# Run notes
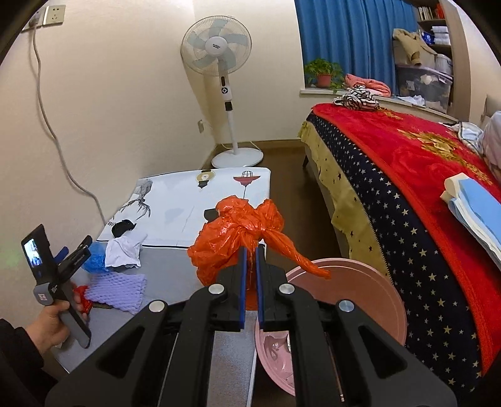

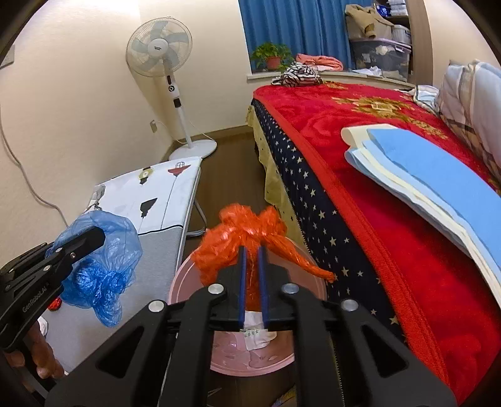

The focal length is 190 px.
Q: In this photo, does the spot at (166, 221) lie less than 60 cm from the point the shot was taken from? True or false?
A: true
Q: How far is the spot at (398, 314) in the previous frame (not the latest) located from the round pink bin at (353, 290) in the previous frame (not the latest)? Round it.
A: My estimate is 11 cm.
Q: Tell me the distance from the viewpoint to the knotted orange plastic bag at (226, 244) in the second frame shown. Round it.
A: 14 cm from the camera.
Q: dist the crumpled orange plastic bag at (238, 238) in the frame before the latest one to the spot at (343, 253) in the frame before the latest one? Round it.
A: Around 47 cm, point to point.
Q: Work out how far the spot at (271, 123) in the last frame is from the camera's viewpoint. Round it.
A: Maybe 49 cm.
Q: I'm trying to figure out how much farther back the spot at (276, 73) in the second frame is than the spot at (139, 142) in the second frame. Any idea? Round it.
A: Depth difference is 27 cm.
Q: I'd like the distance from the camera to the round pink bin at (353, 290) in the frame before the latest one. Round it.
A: The depth is 31 cm.
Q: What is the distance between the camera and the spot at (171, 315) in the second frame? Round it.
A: About 7 cm.
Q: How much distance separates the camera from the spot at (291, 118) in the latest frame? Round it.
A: Roughly 42 cm from the viewpoint.
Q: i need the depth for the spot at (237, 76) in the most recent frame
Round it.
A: Its depth is about 126 cm.
